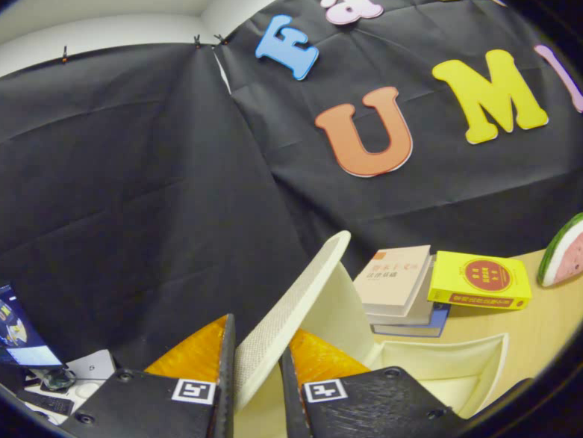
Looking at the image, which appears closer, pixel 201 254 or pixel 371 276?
pixel 371 276

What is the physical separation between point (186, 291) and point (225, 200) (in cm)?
41.9

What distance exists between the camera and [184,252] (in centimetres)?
79.1

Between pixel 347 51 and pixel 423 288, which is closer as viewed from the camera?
pixel 423 288

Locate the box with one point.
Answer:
[449, 372]

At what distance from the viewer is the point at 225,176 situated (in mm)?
891

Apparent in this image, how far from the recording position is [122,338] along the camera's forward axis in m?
0.63

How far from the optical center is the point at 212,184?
2.822ft

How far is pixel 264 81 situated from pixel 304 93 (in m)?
0.21

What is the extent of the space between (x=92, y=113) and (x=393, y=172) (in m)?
1.10

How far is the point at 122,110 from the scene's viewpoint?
0.62m

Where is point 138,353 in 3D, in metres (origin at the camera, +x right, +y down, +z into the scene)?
(-0.577, 0.631, 0.655)

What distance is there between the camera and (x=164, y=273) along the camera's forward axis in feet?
2.45

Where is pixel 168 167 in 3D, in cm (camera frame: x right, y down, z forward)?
(-43.6, -20.9, 76.1)

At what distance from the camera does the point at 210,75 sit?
86.5 cm

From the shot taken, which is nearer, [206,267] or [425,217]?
[425,217]

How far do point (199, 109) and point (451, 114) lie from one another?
3.103 ft

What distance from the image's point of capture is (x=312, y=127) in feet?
2.92
